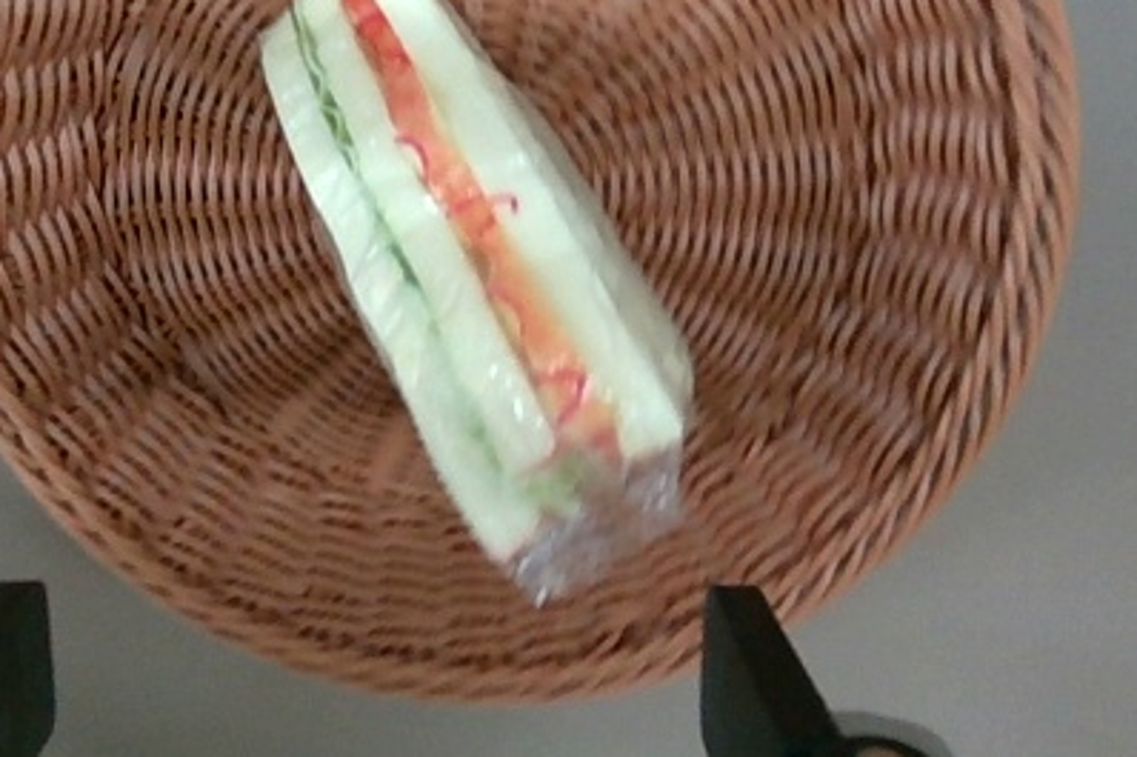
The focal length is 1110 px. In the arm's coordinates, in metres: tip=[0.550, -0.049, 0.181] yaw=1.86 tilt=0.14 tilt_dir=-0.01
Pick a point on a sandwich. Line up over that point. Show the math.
Sandwich: at (467, 264)
Going straight down, the gripper lands at: (419, 405)
Error right in the image ~ 0.010 m
Error up in the image ~ 0.025 m
Image right, in the arm's axes = (cos(yaw), sin(yaw)) = (cos(1.86), sin(1.86)) = (-0.285, 0.958)
Image up, in the arm's axes = (-sin(yaw), cos(yaw)) = (-0.958, -0.285)
Move = error right * image right + error up * image up = 0.010 * (-0.285, 0.958) + 0.025 * (-0.958, -0.285) = (-0.027, 0.002) m
New position = tip + move = (0.550, -0.049) + (-0.027, 0.002) = (0.523, -0.047) m
Length of the move = sqrt((-0.027)**2 + 0.002**2) = 0.027 m
Lined up before the move (within 0.02 m)? 0.027 >= 0.02, so no
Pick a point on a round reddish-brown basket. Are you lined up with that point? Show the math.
Round reddish-brown basket: at (835, 204)
Going straight down, the gripper lands at: (419, 405)
Error right in the image ~ 0.110 m
Error up in the image ~ 0.017 m
Image right, in the arm's axes = (cos(yaw), sin(yaw)) = (cos(1.86), sin(1.86)) = (-0.285, 0.958)
Image up, in the arm's axes = (-sin(yaw), cos(yaw)) = (-0.958, -0.285)
Move = error right * image right + error up * image up = 0.110 * (-0.285, 0.958) + 0.017 * (-0.958, -0.285) = (-0.048, 0.101) m
New position = tip + move = (0.550, -0.049) + (-0.048, 0.101) = (0.502, 0.052) m
Length of the move = sqrt((-0.048)**2 + 0.101**2) = 0.112 m
Lined up (within 0.02 m)? 0.112 >= 0.02, so no
